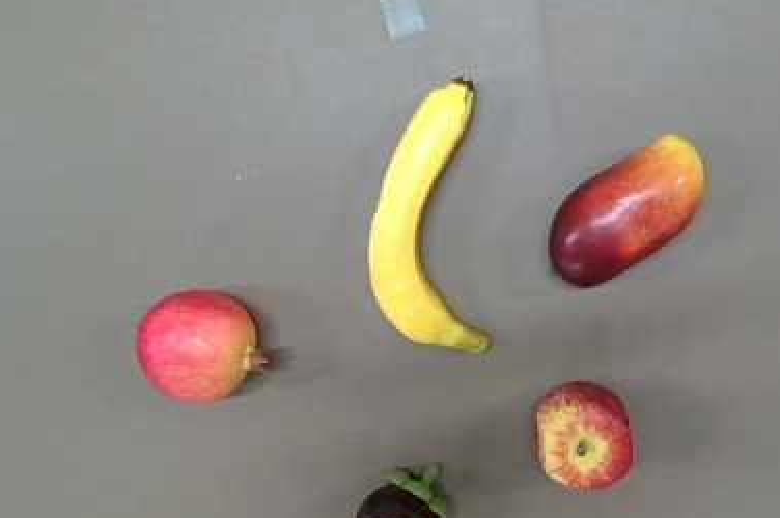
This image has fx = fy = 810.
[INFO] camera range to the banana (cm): 54.2
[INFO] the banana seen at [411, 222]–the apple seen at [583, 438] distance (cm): 18.3
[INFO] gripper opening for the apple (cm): 6.1
